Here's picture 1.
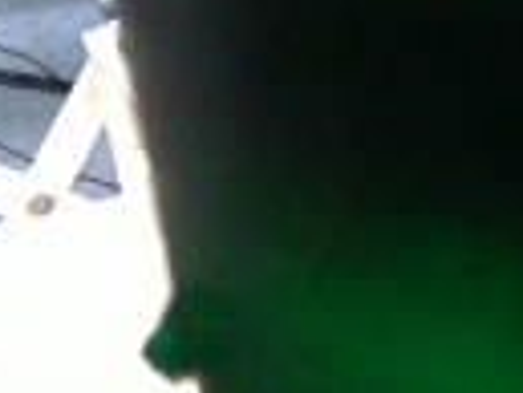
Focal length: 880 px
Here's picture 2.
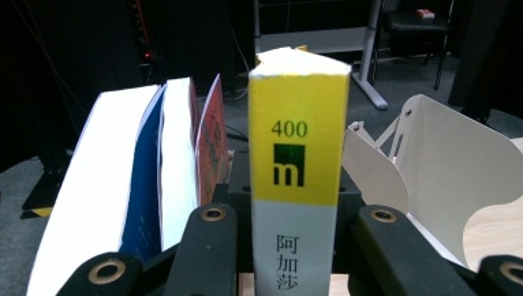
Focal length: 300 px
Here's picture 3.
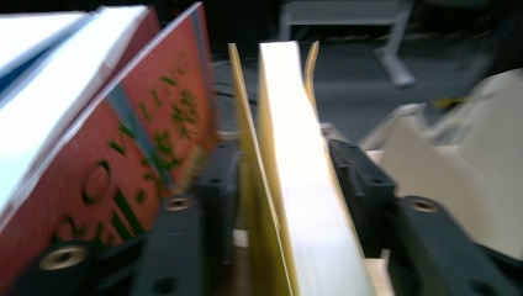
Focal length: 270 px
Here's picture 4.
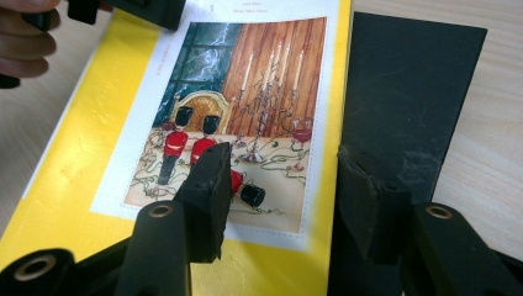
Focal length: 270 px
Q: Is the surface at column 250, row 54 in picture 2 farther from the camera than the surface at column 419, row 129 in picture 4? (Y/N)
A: Y
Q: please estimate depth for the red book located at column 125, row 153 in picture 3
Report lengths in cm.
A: 8.0
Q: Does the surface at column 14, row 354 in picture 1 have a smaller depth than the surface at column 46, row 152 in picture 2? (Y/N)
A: Y
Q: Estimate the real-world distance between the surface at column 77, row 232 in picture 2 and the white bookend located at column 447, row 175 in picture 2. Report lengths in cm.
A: 37.4
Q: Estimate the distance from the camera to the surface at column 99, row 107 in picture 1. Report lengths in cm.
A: 27.2
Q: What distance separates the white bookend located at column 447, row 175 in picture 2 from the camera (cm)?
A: 35.0
